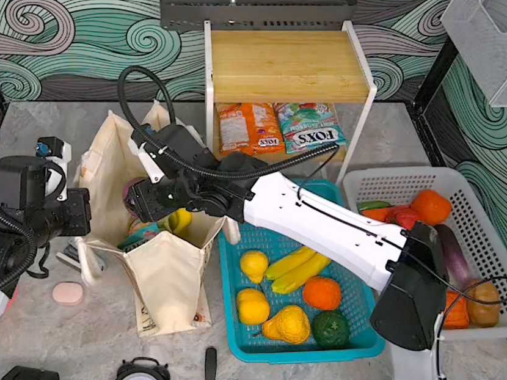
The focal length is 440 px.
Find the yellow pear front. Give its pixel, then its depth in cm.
(291, 324), 79.4 cm
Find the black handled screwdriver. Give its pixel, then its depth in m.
(210, 363), 0.799 m
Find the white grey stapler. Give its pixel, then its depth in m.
(69, 254), 0.924 m
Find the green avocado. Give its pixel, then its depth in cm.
(330, 330), 79.0 cm
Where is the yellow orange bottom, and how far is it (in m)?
(253, 308), 0.820 m
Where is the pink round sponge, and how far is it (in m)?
(62, 293), 0.875 m
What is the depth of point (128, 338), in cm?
84.0
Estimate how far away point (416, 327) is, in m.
0.473
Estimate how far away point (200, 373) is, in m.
0.796
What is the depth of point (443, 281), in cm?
51.8
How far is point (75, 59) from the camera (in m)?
1.166
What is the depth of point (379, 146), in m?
1.148
